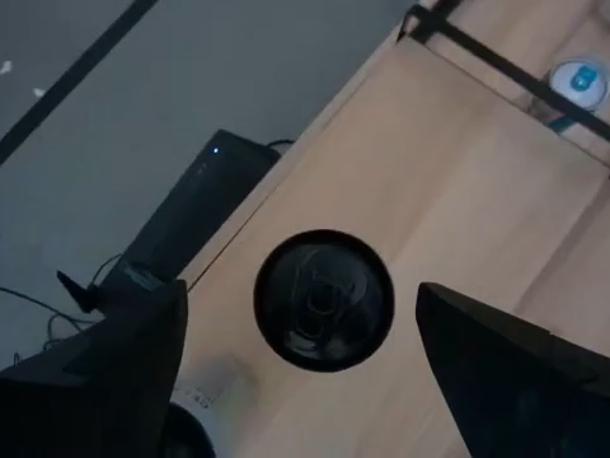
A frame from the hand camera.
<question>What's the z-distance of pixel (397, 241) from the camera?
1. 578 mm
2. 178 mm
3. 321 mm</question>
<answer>3. 321 mm</answer>
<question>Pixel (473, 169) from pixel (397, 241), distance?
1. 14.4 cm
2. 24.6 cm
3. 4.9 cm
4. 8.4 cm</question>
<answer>4. 8.4 cm</answer>
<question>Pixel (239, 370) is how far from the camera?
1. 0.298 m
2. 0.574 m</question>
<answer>1. 0.298 m</answer>
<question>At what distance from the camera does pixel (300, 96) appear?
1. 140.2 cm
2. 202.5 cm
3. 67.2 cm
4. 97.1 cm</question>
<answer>1. 140.2 cm</answer>
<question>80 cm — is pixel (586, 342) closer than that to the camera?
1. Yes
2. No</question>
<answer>1. Yes</answer>
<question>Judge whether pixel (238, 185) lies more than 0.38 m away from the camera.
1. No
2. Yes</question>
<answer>2. Yes</answer>
